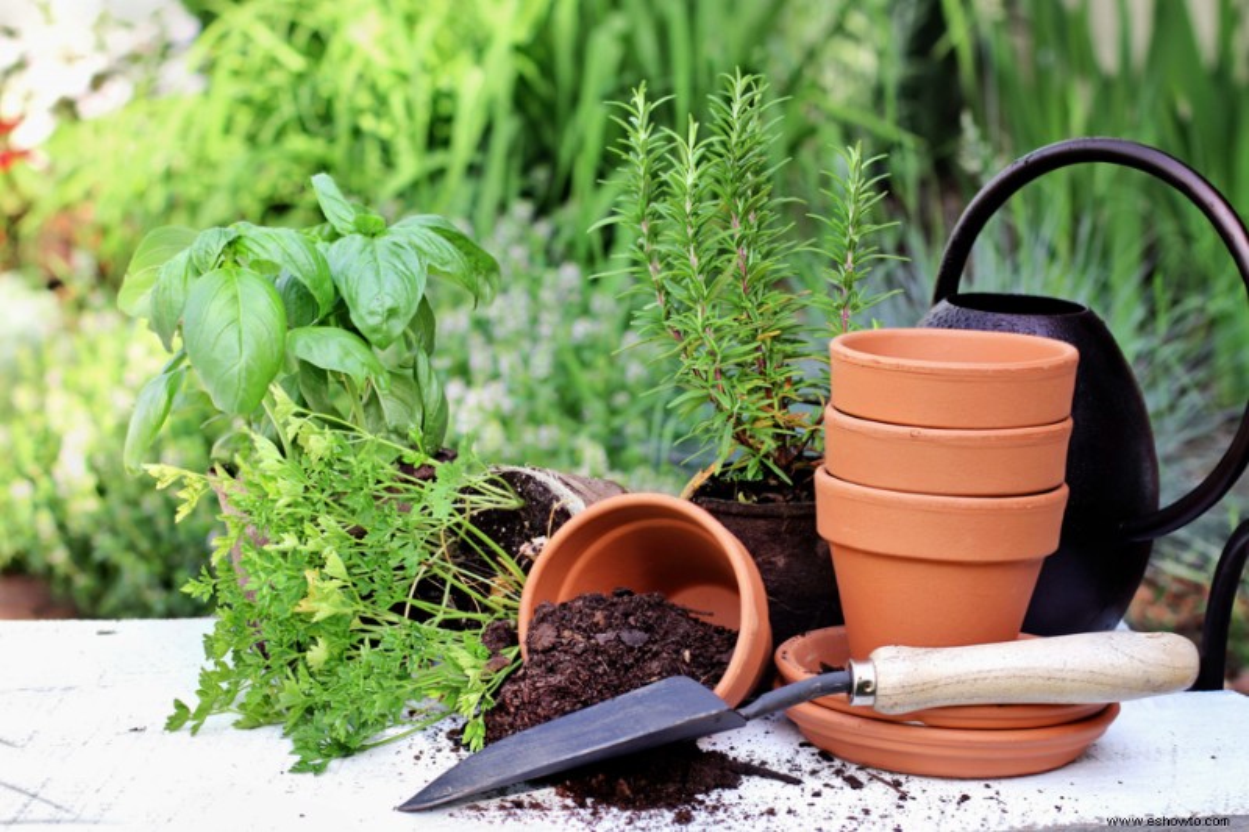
the rosemary sprig located at [737, 275] vs the garden trowel located at [865, 687] closest:
The garden trowel.
the terracotta saucer located at [837, 653] length estimate:
137 mm.
longest extent of the garden trowel located at [865, 687]:
307 mm.
depth of the terracotta saucer located at [837, 653]:
871 mm.
the rosemary sprig located at [737, 275] maximum length:
179 mm.
